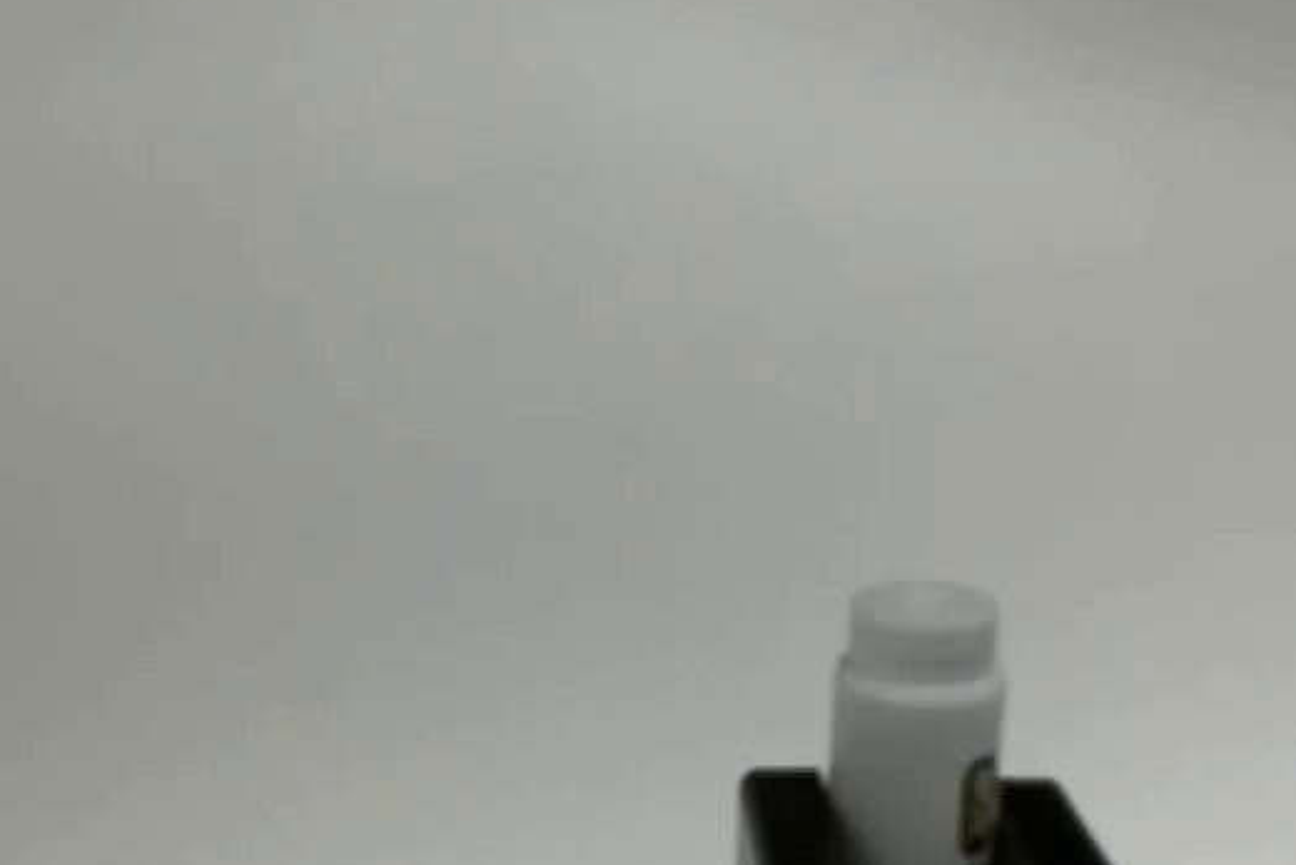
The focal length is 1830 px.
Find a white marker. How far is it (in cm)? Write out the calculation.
Location: (925, 689)
Edge pixels: (845, 833), (989, 844)
Apparent span = sqrt((989 - 845)**2 + (844 - 833)**2) = 144 px
Actual span ~ 1.2 cm
Depth = focal length * actual span / apparent span = 1830 * 1.2 / 144 = 15.2 cm
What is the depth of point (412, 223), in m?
0.40
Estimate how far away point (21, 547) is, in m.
0.33
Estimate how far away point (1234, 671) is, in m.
0.38
